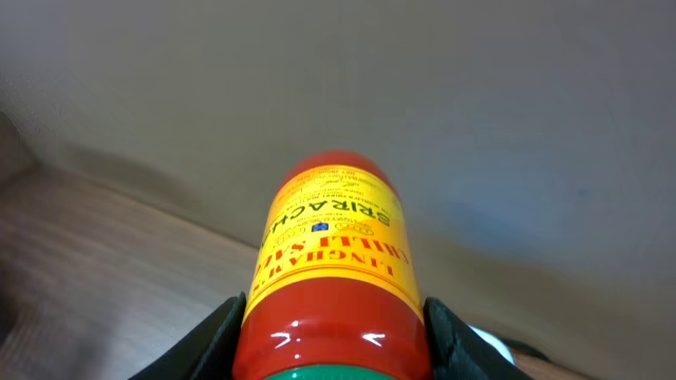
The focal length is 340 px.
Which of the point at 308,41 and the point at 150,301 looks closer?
the point at 308,41

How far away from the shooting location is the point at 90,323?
40.1cm

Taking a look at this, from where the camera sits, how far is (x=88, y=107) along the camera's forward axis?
0.471 metres

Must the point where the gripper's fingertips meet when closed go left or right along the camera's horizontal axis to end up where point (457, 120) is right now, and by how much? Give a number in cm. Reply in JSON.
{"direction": "right", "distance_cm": 8.5}

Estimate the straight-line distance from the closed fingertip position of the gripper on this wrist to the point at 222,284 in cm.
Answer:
37.7

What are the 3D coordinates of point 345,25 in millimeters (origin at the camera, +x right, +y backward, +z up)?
(8, -231, 111)

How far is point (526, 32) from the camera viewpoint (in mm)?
185

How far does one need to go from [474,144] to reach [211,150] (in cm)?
28.5

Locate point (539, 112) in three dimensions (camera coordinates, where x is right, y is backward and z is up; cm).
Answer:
(12.4, -20.7, 4.7)

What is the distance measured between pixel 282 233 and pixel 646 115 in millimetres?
208

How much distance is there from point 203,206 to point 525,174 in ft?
1.323

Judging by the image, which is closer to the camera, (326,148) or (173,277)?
(326,148)

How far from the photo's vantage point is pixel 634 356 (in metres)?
0.285

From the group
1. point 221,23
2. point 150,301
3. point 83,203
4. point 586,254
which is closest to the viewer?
point 586,254

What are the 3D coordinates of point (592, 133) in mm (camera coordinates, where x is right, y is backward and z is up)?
(152, -200, 33)

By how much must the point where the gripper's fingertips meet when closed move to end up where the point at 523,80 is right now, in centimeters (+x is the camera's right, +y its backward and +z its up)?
(11.2, -10.6, 9.9)

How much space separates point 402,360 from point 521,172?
8.09 inches

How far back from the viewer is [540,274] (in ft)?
0.919

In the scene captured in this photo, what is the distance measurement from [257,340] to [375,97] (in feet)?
0.694

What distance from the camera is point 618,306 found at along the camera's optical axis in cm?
26.4

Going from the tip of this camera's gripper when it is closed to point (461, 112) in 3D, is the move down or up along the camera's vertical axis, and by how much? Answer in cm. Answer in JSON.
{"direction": "up", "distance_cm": 8.6}

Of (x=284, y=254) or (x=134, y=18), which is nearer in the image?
(x=284, y=254)

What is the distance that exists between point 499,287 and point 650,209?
0.445 ft

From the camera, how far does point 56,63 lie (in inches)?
17.39

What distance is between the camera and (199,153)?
409 millimetres

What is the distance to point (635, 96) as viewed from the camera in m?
0.180

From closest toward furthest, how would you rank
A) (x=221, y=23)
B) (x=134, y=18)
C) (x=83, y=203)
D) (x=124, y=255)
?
(x=221, y=23) → (x=134, y=18) → (x=124, y=255) → (x=83, y=203)
